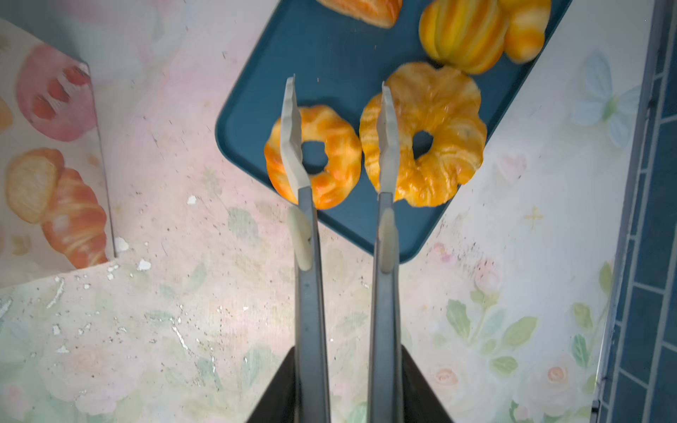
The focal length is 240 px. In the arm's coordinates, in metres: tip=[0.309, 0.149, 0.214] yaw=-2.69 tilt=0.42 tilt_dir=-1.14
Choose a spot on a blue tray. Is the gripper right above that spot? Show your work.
Blue tray: at (342, 55)
Going straight down, the gripper lands at: (340, 256)
Gap right in the picture ≈ 0.004 m
Gap up in the picture ≈ 0.218 m
Picture right, in the arm's axes = (cos(yaw), sin(yaw)) = (cos(-2.69), sin(-2.69)) = (-0.900, -0.436)
Picture up, in the arm's axes = (-sin(yaw), cos(yaw)) = (0.436, -0.900)
Move = gap right · picture right + gap up · picture up = 0.004 · (-0.900, -0.436) + 0.218 · (0.436, -0.900) = (0.091, -0.198) m
Target = tip + move = (0.309, 0.149) + (0.091, -0.198) = (0.400, -0.049) m
Length of the move = √(0.091² + (-0.198)²) = 0.218 m
Lined up (within 0.02 m)? 0.218 ≥ 0.02, so no
